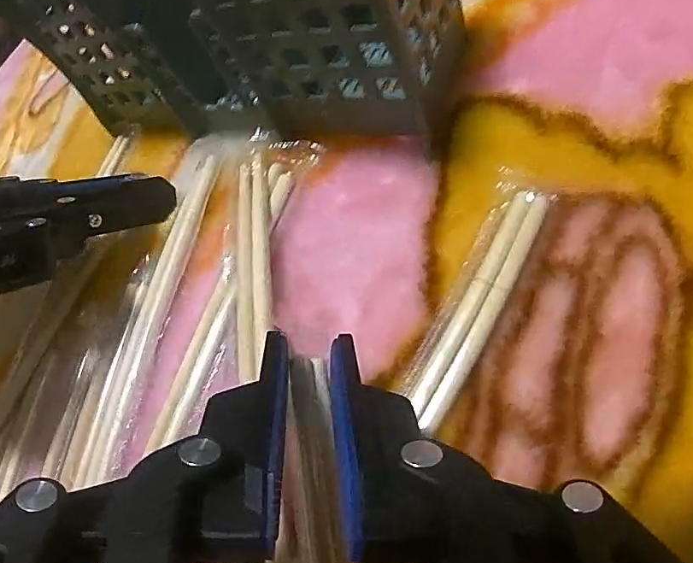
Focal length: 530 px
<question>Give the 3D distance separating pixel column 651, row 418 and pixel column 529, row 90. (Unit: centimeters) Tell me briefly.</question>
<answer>Measured point to point, pixel column 651, row 418 and pixel column 529, row 90 are 11 centimeters apart.</answer>
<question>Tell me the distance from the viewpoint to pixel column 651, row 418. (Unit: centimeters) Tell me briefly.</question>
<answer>From the lens, pixel column 651, row 418 is about 11 centimeters away.</answer>
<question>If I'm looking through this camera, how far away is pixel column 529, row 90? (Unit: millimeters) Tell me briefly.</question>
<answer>In camera coordinates, pixel column 529, row 90 has a depth of 166 millimeters.</answer>
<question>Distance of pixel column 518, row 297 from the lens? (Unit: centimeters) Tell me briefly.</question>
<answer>From where the picture was taken, pixel column 518, row 297 is about 14 centimeters away.</answer>
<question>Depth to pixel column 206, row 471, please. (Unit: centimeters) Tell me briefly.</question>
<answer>The distance between the lens and pixel column 206, row 471 is 8 centimeters.</answer>
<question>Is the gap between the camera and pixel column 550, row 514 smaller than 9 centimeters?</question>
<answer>Yes.</answer>
